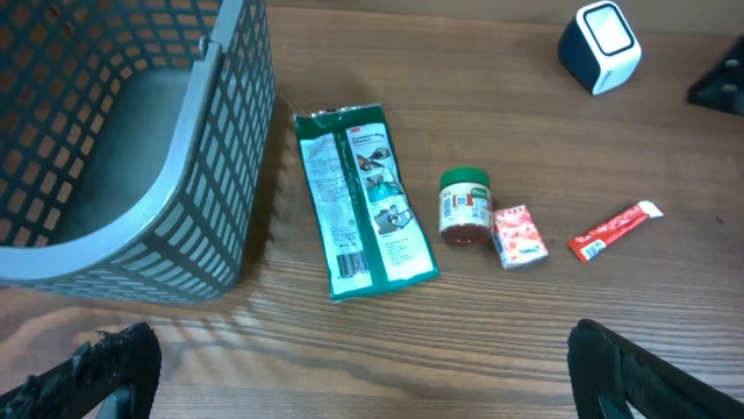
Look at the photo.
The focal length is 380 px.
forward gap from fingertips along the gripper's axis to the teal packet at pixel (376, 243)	34.7 cm
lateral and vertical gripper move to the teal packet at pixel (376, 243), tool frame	0.4 cm right, then 18.1 cm down
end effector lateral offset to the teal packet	0.4 cm right
